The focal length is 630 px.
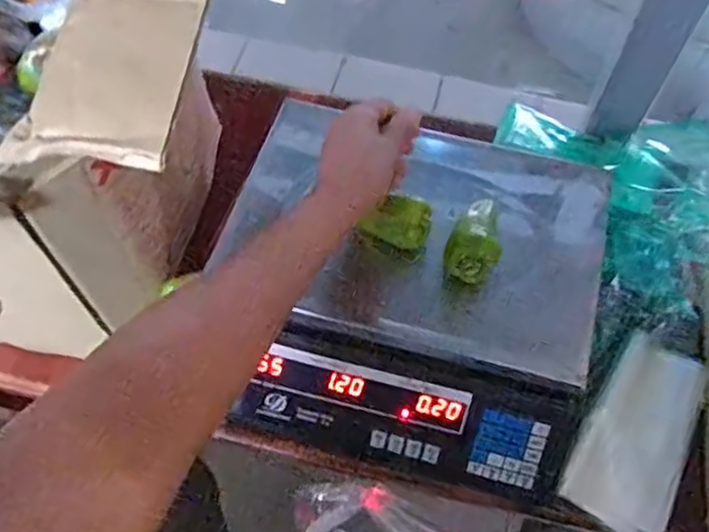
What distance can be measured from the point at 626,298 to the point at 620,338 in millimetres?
43

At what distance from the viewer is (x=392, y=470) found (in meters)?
0.568

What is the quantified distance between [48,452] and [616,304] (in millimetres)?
552

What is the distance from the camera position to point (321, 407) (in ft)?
1.872

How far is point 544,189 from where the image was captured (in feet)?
1.988

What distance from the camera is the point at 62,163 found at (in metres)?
0.437

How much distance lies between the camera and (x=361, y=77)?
1.303 metres

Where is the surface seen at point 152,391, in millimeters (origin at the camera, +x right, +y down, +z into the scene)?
(-94, 59, 301)

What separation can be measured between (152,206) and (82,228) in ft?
0.258

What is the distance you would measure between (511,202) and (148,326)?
391 mm

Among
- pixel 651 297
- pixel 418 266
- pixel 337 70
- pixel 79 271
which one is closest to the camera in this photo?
pixel 79 271

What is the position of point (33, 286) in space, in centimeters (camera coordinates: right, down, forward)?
(-33.7, 2.1, 68.3)

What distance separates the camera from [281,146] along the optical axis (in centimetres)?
63.2

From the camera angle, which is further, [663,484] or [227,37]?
[227,37]

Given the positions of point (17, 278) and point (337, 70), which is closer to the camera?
point (17, 278)

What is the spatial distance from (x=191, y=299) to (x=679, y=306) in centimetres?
51.7

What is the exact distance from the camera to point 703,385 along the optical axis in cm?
61.1

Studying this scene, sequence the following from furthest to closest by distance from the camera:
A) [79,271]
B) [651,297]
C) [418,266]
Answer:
1. [651,297]
2. [418,266]
3. [79,271]

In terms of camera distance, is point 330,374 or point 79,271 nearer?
point 79,271

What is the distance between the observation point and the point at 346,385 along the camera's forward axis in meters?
0.561

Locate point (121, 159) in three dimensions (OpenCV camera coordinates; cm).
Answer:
(-13.1, -6.0, 36.4)

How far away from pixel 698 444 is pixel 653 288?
15.6 cm

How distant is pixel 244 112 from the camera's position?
78.7 centimetres
